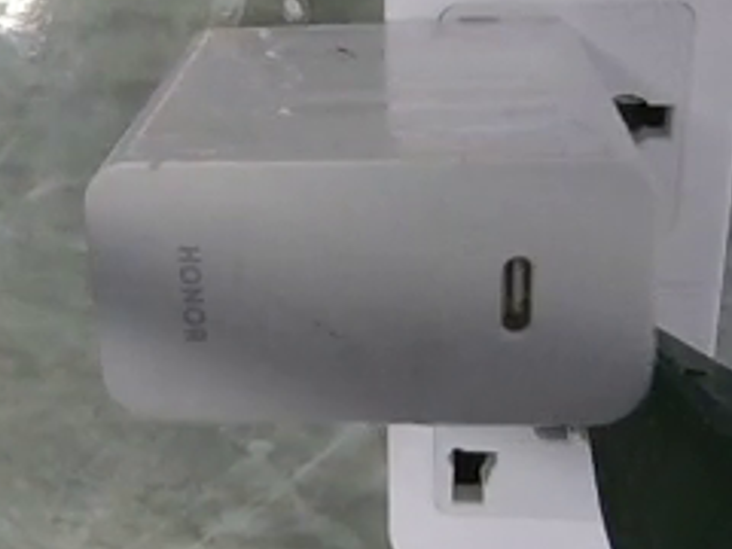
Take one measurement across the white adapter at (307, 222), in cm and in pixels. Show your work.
Physical size ≈ 5.2 cm
Opposite edges: (89, 222), (651, 222)
Apparent size = 651 - 89 = 562 px
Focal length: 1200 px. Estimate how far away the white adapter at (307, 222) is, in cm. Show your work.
Depth = focal length × physical size / apparent size = 1200 × 5.2 / 562 = 11.1 cm
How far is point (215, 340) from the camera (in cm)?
11.7
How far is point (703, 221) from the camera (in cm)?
17.0
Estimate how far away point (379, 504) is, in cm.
23.0
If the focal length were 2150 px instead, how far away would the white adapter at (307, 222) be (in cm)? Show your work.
Depth = focal length × physical size / apparent size = 2150 × 5.2 / 562 = 19.9 cm
